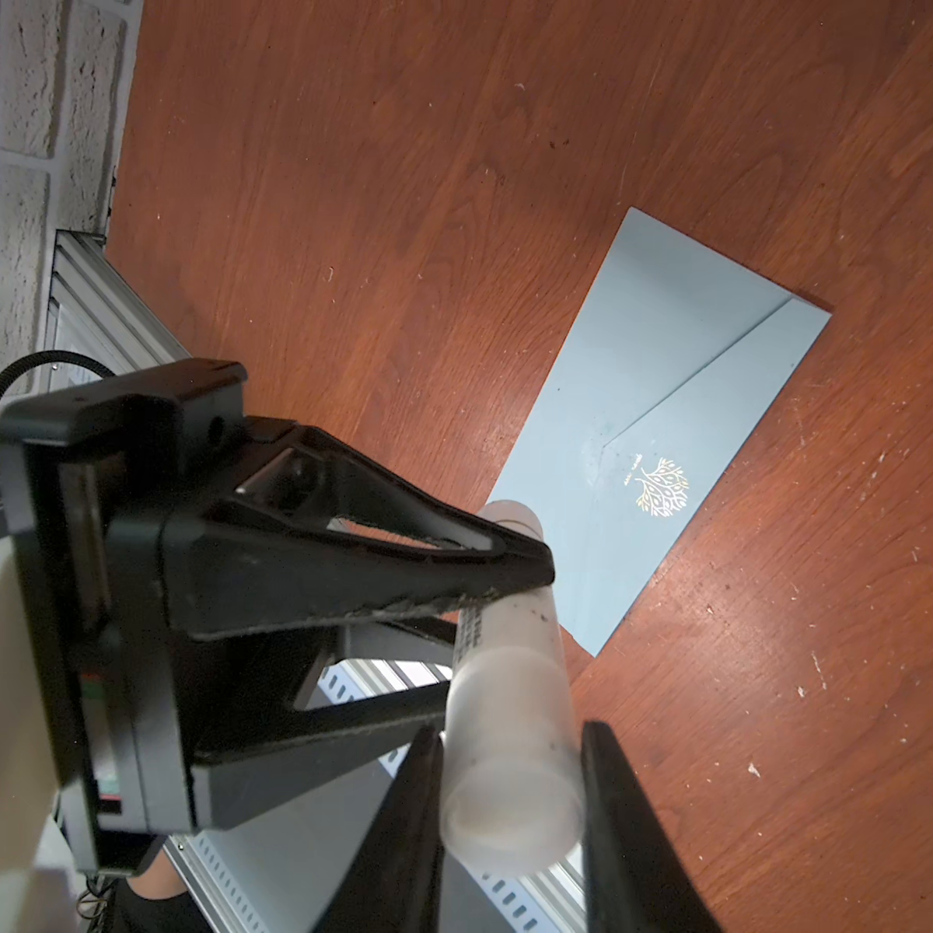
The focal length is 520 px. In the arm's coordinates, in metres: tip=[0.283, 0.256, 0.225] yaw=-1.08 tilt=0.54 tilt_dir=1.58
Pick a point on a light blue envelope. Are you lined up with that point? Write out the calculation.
Light blue envelope: at (690, 338)
Going straight down, the gripper lands at: (504, 754)
Offset right in the picture ~ -0.007 m, after correcting for the viewing angle (in raw pixels, the point is right of the landing spot)
Offset up in the picture ~ 0.065 m
Picture right, in the arm's axes = (cos(yaw), sin(yaw)) = (cos(-1.08), sin(-1.08)) = (0.471, -0.882)
Picture up, in the arm's axes = (-sin(yaw), cos(yaw)) = (0.882, 0.471)
Move = offset right * picture right + offset up * picture up = -0.007 * (0.471, -0.882) + 0.065 * (0.882, 0.471) = (0.054, 0.037) m
New position = tip + move = (0.283, 0.256) + (0.054, 0.037) = (0.337, 0.293) m
Length of the move = sqrt(0.054**2 + 0.037**2) = 0.065 m
Lined up (within 0.02 m)? 0.065 >= 0.02, so no
